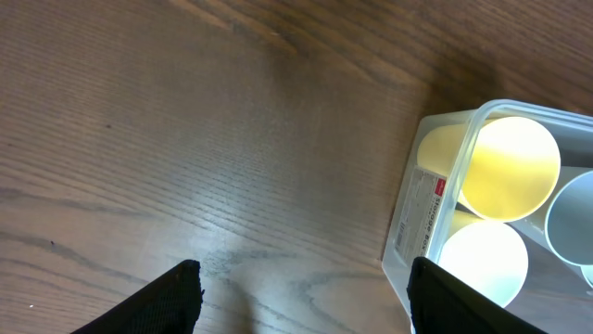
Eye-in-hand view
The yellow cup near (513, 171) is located twenty-two centimetres from the end effector's fingertips.
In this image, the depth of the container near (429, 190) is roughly twenty-three centimetres.
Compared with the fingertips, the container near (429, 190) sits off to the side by ten centimetres right.
